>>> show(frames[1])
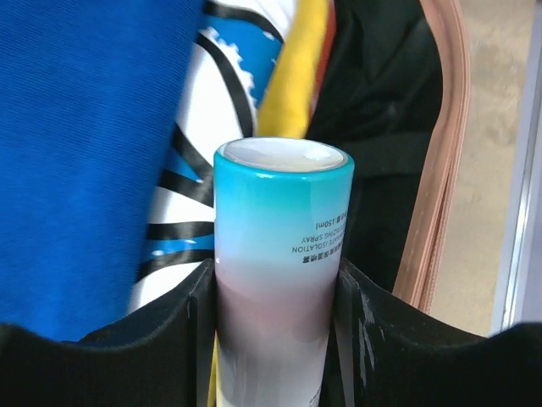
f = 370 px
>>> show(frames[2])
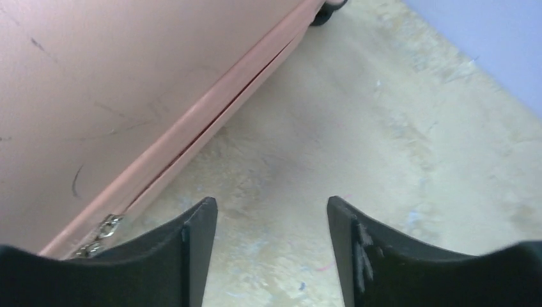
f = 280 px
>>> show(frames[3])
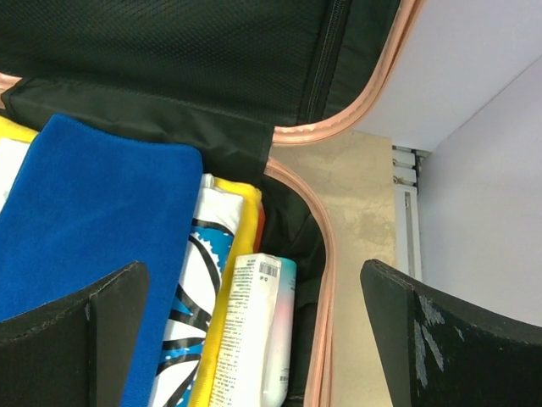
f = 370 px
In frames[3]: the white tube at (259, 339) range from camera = 28.7cm.
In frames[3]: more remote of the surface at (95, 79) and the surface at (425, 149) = The surface at (425, 149).
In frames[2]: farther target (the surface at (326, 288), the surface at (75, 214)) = The surface at (326, 288).
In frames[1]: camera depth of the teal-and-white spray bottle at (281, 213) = 9.9cm.
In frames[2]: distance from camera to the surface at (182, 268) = 7.7cm.
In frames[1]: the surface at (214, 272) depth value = 12.5cm.
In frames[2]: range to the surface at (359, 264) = 7.6cm.
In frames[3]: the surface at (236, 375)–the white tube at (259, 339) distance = 3.1cm.
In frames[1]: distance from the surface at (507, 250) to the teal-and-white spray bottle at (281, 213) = 29.7cm.
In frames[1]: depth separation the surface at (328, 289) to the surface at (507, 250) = 19.6cm.
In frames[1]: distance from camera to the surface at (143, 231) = 15.2cm.
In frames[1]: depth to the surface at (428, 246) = 17.2cm.
